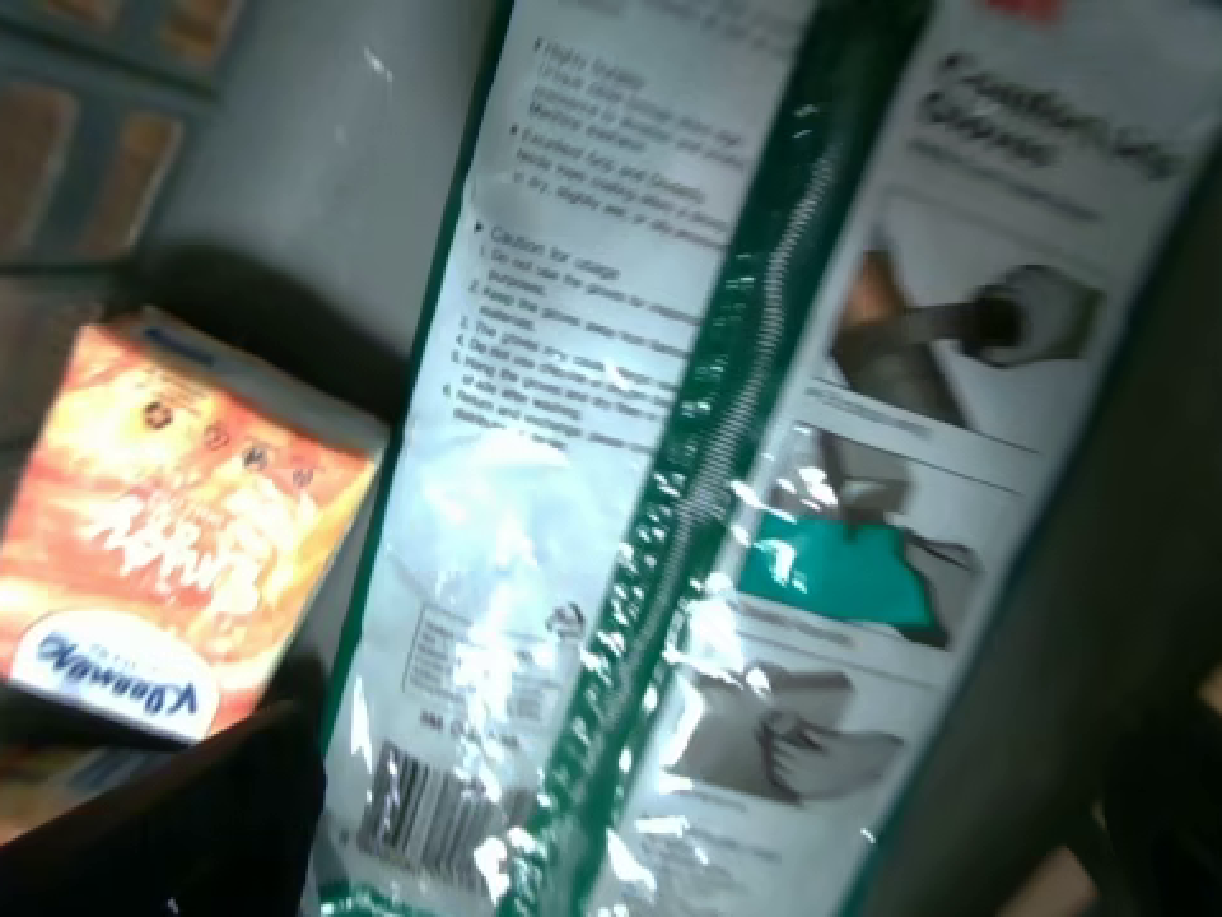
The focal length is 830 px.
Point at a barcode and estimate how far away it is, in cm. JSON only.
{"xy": [431, 816], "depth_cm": 19.5}
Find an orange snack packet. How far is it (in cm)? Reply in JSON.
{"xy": [199, 472], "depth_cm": 15.0}
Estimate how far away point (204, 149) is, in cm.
15.1
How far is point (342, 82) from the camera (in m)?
0.154
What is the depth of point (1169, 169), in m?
0.164
